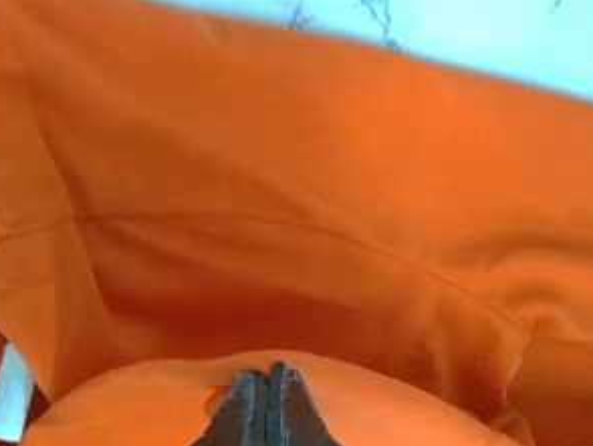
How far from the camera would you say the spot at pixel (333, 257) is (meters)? 0.266 m
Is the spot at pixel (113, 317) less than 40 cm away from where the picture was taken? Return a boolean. True
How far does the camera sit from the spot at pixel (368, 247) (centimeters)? 27.1 cm
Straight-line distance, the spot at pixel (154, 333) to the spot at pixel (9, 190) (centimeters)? 6.5 cm
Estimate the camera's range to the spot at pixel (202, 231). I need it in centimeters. 24.5 cm
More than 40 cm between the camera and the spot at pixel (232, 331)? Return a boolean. False
